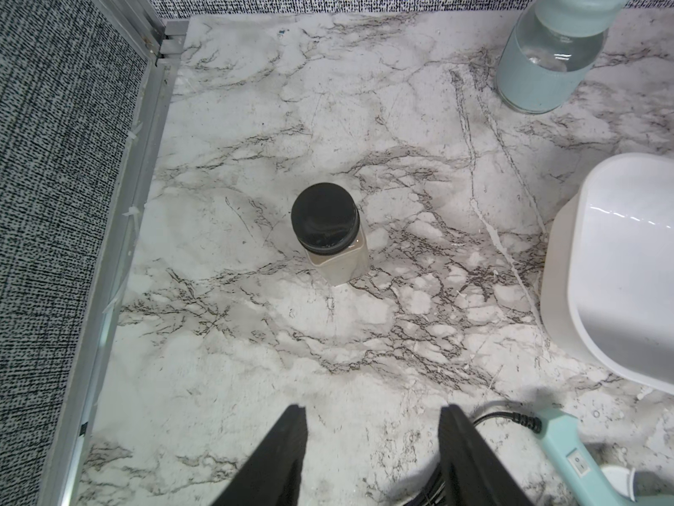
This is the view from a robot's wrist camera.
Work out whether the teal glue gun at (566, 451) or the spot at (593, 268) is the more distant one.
The spot at (593, 268).
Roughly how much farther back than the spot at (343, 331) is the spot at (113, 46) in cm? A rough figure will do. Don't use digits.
Thirteen centimetres.
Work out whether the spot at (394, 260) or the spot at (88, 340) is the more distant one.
The spot at (88, 340).
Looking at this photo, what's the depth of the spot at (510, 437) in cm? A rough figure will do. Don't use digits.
Twenty-two centimetres.
